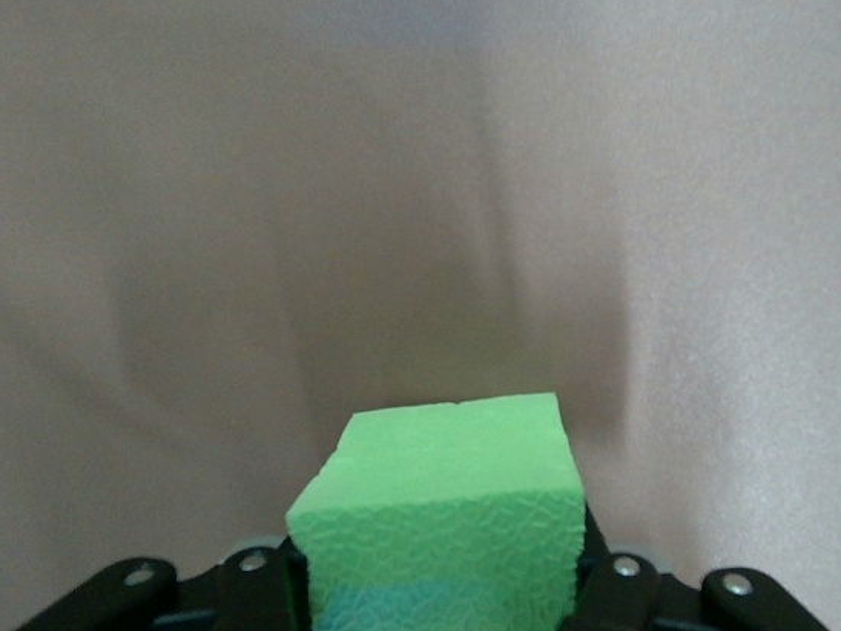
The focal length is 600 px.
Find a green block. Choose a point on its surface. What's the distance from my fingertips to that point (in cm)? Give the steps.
Where the fingertips would meet: pixel (457, 529), depth ≈ 16.4 cm
Green block: pixel (436, 527), depth ≈ 11.1 cm
Ahead = object depth − fingertip depth = 11.1 − 16.4 = -5.3 cm
Right of the fingertips ≈ 0.0 cm
Down from the fingertips ≈ -2.0 cm
Total distance = √(ahead² + right² + down²) = √((-5.3)² + 0.0² + (-2.0)²) = 5.7 cm
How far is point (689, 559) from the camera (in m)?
0.17
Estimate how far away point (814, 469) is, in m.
0.17
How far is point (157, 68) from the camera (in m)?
0.16
